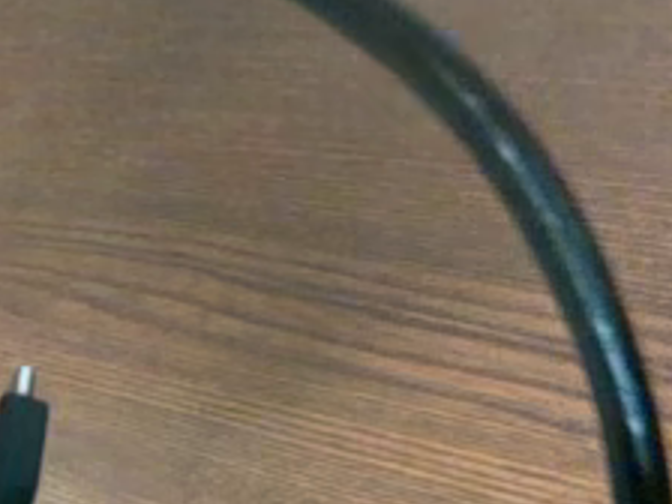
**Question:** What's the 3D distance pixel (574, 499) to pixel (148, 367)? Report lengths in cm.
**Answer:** They're about 14.3 cm apart.

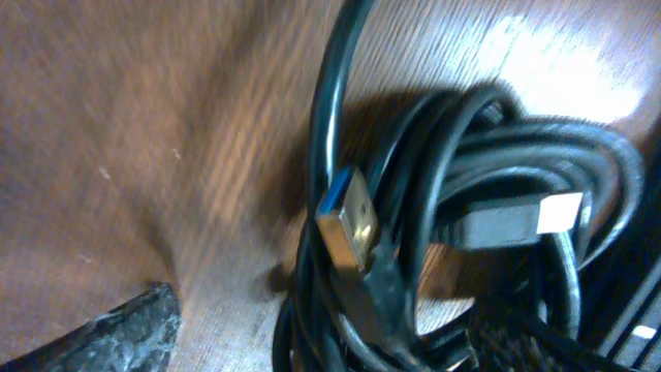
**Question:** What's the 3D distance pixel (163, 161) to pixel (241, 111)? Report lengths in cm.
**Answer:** They're about 2.5 cm apart.

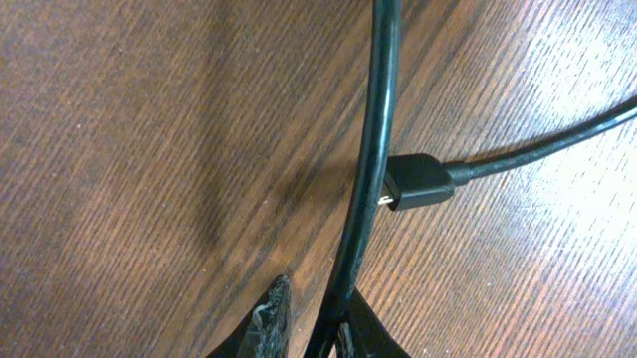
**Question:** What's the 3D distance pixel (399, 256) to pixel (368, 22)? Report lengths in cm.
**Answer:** They're about 8.5 cm apart.

